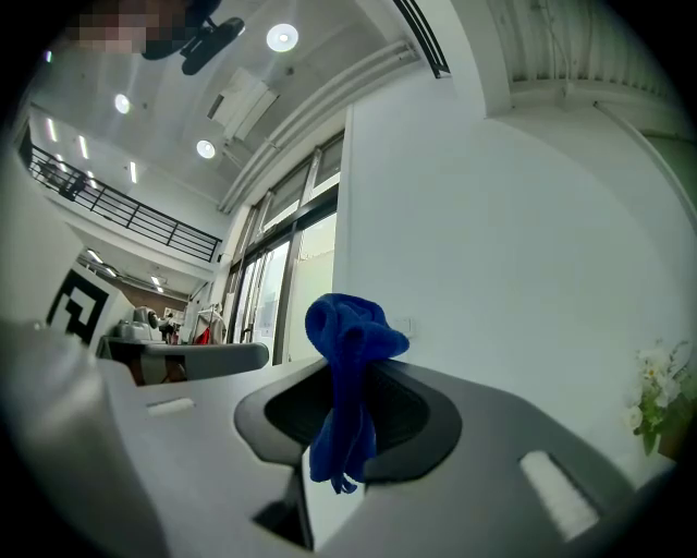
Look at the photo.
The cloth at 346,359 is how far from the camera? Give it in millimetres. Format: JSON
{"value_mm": 93}
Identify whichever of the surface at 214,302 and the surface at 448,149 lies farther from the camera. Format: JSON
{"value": "surface at 214,302"}
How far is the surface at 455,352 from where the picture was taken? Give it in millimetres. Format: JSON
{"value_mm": 475}
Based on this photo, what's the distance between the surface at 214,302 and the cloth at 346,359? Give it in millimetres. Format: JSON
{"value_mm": 4221}
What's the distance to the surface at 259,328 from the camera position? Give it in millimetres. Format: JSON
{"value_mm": 1839}
